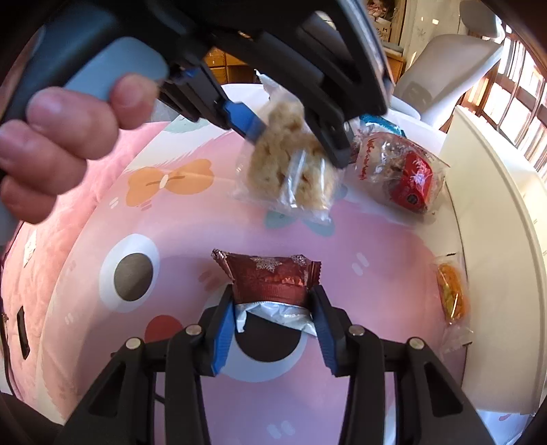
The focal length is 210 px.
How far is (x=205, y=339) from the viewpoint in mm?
71

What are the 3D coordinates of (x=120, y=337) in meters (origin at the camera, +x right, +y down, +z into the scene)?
(-0.114, 0.075, 0.110)

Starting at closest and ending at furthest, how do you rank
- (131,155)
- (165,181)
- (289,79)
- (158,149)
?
(289,79) < (165,181) < (158,149) < (131,155)

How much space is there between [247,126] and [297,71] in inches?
2.80

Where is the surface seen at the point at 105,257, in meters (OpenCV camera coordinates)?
(-0.152, 0.020, 0.143)

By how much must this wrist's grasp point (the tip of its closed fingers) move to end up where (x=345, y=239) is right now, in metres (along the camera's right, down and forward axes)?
(0.051, -0.034, 0.020)

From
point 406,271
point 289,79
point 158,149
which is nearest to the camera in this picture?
point 289,79

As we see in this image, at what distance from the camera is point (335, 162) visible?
0.362ft

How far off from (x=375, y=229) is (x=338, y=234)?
0.033 metres

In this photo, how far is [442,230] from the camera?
152mm

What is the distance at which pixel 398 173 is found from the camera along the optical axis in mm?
142

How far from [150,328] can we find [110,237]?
10.1 cm

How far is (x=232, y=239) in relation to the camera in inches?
5.93

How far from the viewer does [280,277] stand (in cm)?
10.7

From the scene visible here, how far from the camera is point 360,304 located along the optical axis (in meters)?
0.124

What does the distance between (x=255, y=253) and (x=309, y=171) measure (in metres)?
0.067

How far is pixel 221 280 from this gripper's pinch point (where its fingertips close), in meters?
0.038

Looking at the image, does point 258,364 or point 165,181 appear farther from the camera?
point 165,181

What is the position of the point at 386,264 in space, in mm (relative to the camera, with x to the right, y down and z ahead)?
(83, 21, 137)

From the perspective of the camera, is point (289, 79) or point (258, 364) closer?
point (289, 79)

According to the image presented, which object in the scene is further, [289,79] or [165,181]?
[165,181]

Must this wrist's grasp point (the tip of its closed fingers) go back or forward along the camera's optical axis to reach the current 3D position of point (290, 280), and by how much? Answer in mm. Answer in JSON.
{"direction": "back", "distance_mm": 22}

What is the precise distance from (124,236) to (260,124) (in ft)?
0.491

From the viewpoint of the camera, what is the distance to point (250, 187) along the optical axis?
136mm

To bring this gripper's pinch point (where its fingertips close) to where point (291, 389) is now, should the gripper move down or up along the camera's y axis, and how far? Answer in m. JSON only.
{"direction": "down", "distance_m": 0.054}

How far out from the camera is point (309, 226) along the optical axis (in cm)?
15.5

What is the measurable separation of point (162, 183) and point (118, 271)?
9.6cm
